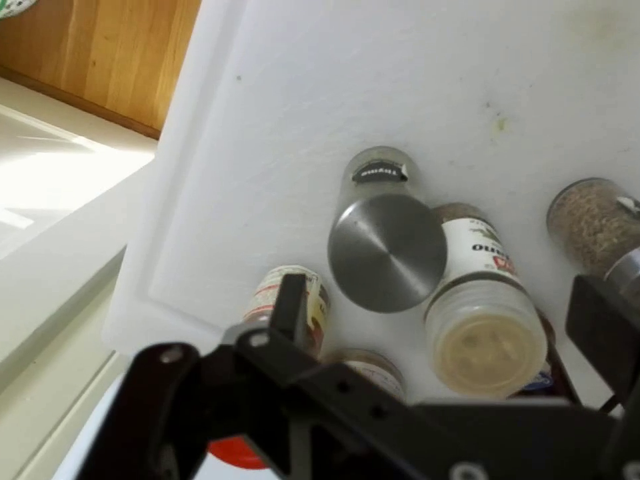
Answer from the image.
Find the distance between the white plastic cutting board at (480, 79) and the camera. -> 23.7 cm
Tell me whether the spot at (419, 209) is closer to the camera than the spot at (355, 347). -> yep
Using depth, how far is the white plastic cutting board at (480, 79) from the spot at (528, 159)? -> 5.0 cm
The spot at (54, 405) is how far from the camera? -> 43.9 cm
